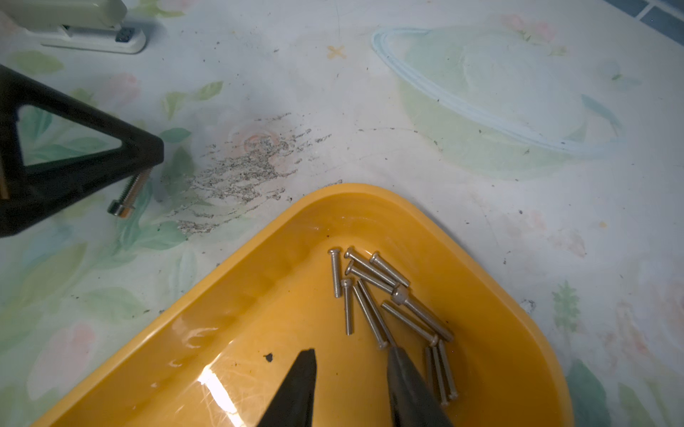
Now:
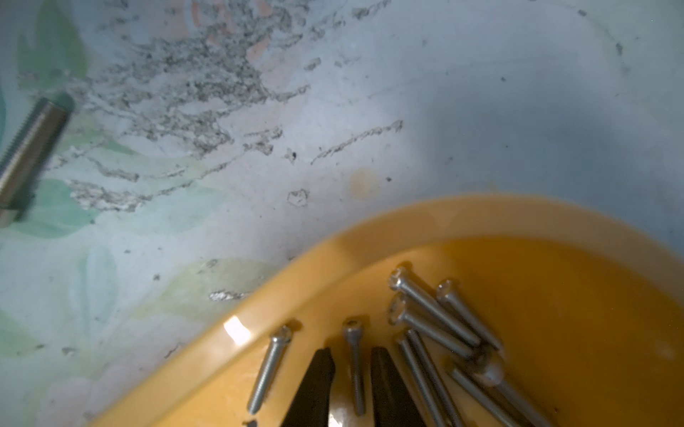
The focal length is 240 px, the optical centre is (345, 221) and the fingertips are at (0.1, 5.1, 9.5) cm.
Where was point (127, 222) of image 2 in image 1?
[205, 237]
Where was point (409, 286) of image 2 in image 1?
[354, 255]
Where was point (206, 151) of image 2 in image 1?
[248, 201]
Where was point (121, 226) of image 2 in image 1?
[202, 240]
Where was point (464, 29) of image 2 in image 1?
[365, 142]
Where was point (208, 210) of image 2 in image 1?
[248, 228]
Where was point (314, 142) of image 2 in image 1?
[300, 192]
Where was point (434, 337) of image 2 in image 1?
[370, 281]
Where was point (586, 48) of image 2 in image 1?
[421, 143]
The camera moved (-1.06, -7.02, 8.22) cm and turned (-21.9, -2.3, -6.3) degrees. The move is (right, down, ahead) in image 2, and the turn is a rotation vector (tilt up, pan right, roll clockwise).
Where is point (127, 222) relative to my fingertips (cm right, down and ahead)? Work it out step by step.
Same point in image 1: (205, 237)
Lens distortion: small
Without the rotation = (205, 237) rotated by (21.9, 2.3, 6.3) degrees = (214, 127)
Shift in y = 127 - 222 = -95 px
Pixels from centre = 127 - 221 = -94 px
Depth = (focal length × move down - pixels from centre × move ahead) / shift = (240 × (-7.02) - (-94) × 8.22) / (-95) = (-1684.8 - (-772.68)) / (-95) = -912.12 / (-95) = 9.6 cm
Right of the camera = (x - centre x) × depth / focal length = (127 - 345) × 9.6 / 240 = -8.7 cm
Down from the camera = (y - centre y) × depth / focal length = (222 - 221) × 9.6 / 240 = 0.0 cm
From the fingertips = (right, down, depth) - fingertips = (-8.7, 0.0, 9.6) - (0.1, 5.1, 9.5) = (-8.8, -5.1, 0.1) cm
Between the fingers? no
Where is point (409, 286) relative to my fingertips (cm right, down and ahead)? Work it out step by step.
Same point in image 1: (354, 255)
Lens distortion: small
Without the rotation = (354, 255) rotated by (21.9, 2.3, 6.3) degrees = (365, 163)
Shift in y = 163 - 286 = -123 px
Pixels from centre = 163 - 221 = -58 px
Depth = (focal length × move down - pixels from centre × move ahead) / shift = (240 × (-7.02) - (-58) × 8.22) / (-123) = (-1684.8 - (-476.76)) / (-123) = -1208.04 / (-123) = 9.8 cm
Right of the camera ≈ 2.6 cm
Down from the camera ≈ 2.4 cm
From the fingertips = (right, down, depth) - fingertips = (2.6, 2.4, 9.8) - (0.1, 5.1, 9.5) = (2.5, -2.7, 0.3) cm
Between the fingers? no
